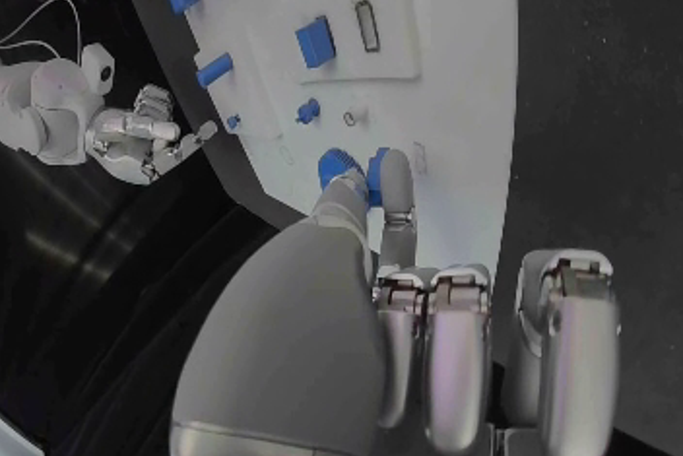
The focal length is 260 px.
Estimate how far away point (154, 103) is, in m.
0.274
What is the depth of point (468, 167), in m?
0.150
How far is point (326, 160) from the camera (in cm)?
23.6
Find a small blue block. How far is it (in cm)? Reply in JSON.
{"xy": [315, 41], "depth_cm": 14.4}
